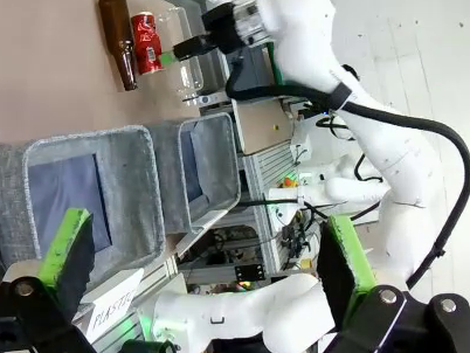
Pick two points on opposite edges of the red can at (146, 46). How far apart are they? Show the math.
Actual span ≈ 13.2 cm
Endpoints: (141, 12), (151, 72)
Span in pixels = √((151 − 141)² + (72 − 12)²) = 61 px
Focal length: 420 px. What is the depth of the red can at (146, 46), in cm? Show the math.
Distance = focal length × actual span / span in pixels = 420 × 13.2 / 61 = 90.9 cm
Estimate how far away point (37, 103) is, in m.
0.62
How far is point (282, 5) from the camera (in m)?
0.70
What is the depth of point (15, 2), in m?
0.61
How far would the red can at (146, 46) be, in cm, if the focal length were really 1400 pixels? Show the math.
Distance = focal length × actual span / span in pixels = 1400 × 13.2 / 61 = 303.0 cm
